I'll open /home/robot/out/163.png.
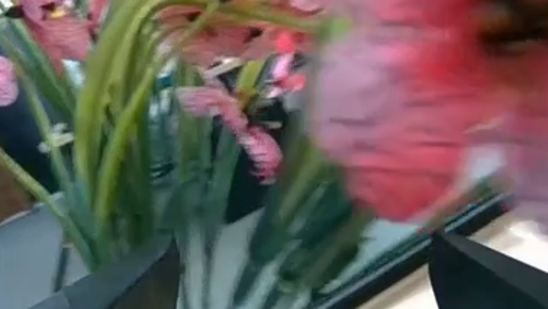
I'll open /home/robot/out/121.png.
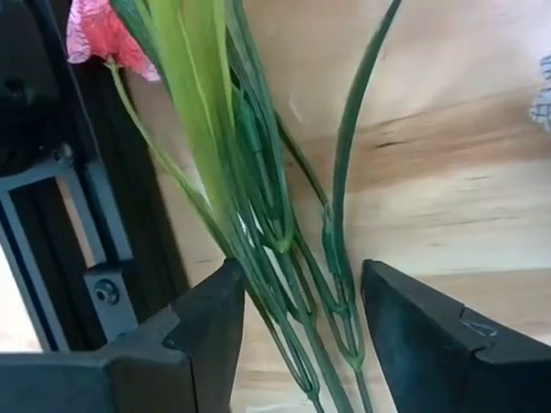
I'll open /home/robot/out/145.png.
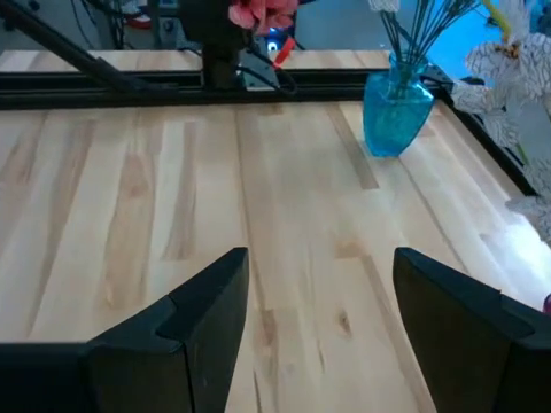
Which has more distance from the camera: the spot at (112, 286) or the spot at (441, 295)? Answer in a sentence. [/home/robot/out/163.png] Seen from the camera, of the spot at (441, 295) and the spot at (112, 286) the further one is the spot at (441, 295).
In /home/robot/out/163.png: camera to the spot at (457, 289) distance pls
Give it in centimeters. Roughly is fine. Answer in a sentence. The spot at (457, 289) sits 9 cm from the camera.
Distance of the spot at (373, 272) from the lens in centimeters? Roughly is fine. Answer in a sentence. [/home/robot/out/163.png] Along the camera's viewing axis, the spot at (373, 272) is 46 cm out.
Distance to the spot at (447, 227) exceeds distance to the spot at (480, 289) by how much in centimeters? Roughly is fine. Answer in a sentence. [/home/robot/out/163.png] Behind the spot at (480, 289), at a greater camera distance, sits the spot at (447, 227), by 40 cm.
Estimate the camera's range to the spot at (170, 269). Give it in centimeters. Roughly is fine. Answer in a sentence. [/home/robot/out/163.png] The spot at (170, 269) lies at roughly 9 cm from the camera.
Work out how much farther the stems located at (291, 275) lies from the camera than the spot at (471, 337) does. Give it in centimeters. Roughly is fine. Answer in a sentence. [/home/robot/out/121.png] The additional distance from the camera to the stems located at (291, 275), beyond the spot at (471, 337), is 5 cm.
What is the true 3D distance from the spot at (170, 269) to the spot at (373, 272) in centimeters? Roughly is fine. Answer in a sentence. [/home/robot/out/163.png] The actual distance between the spot at (170, 269) and the spot at (373, 272) is close to 40 cm.
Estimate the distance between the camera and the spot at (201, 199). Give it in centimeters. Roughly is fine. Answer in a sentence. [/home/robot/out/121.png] The camera is separated from the spot at (201, 199) by 12 cm.
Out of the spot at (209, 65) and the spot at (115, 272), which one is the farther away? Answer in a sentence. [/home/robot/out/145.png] Looking at the spot at (209, 65) and the spot at (115, 272), the one further back is the spot at (209, 65).
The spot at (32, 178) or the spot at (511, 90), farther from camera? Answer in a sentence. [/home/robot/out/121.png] When the spot at (32, 178) and the spot at (511, 90) are compared by camera distance, the farther is the spot at (32, 178).
